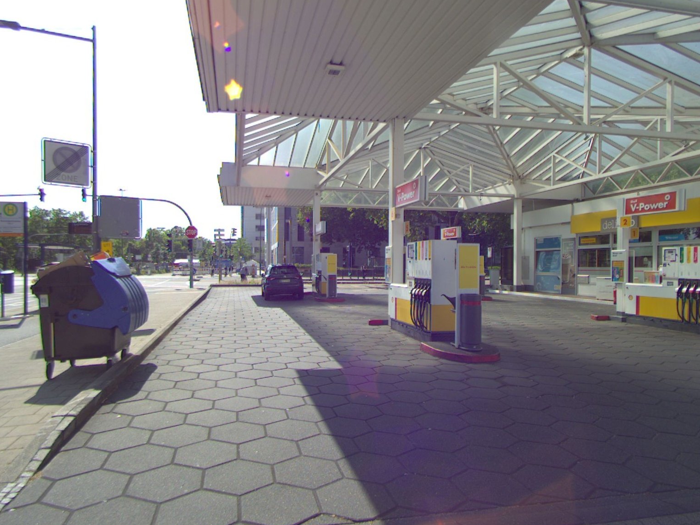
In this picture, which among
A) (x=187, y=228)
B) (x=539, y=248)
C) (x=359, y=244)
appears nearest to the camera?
(x=539, y=248)

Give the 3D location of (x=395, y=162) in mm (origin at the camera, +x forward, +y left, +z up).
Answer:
(11137, -1093, 2352)

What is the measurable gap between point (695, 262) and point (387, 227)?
704cm

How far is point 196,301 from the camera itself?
15.1 meters

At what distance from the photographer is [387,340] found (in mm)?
8383

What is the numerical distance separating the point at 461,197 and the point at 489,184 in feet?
10.9

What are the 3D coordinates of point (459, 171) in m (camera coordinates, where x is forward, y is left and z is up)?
(27.11, -6.44, 5.18)

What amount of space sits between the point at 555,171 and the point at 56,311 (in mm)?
24693

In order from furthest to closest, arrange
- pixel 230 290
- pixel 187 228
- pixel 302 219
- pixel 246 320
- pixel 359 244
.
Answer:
pixel 359 244 > pixel 302 219 > pixel 187 228 > pixel 230 290 > pixel 246 320

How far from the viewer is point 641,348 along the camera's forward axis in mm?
8268

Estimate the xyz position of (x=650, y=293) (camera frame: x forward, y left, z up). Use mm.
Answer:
(11791, -7595, -765)

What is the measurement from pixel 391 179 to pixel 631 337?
236 inches

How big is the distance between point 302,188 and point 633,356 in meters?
18.0

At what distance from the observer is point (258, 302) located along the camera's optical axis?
1503 centimetres

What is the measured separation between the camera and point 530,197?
26.4 m

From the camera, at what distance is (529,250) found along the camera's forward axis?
24.9 m

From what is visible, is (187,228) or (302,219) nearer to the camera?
(187,228)

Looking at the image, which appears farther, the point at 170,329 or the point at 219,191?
the point at 219,191

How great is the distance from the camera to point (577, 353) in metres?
7.61

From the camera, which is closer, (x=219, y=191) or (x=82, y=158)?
(x=82, y=158)

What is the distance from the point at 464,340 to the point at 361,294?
11.2 m

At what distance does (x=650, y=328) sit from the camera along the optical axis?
10509 millimetres

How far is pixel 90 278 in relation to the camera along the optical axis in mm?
5785
